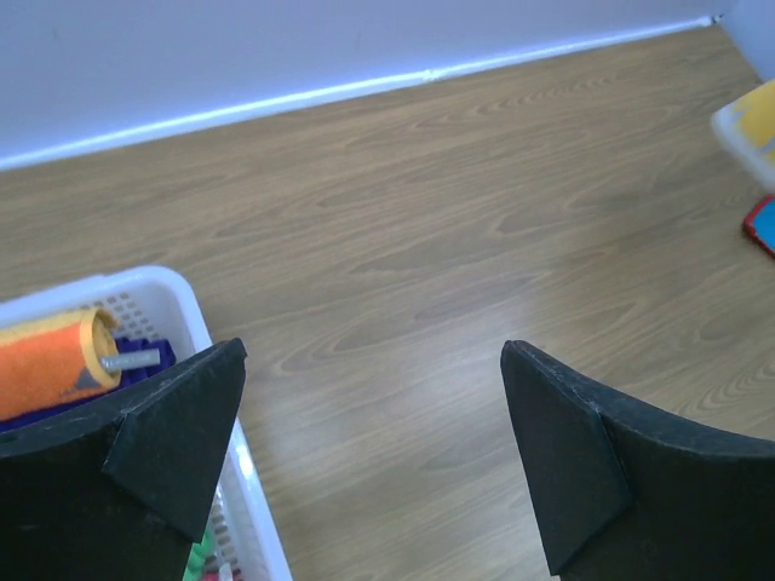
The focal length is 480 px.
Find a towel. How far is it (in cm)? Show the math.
Pixel: (50, 356)
Edges: (43, 318), (66, 402)
Size in the image = √((66 - 43)² + (402 - 318)²) = 87 px
Actual size ≈ 6.6 cm
Distance = focal length × actual size / size in the image = 480 × 6.6 / 87 = 36.4 cm
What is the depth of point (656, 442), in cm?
6.9
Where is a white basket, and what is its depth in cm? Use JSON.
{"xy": [151, 299], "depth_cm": 40.5}
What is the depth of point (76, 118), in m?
0.524
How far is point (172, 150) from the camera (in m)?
0.551
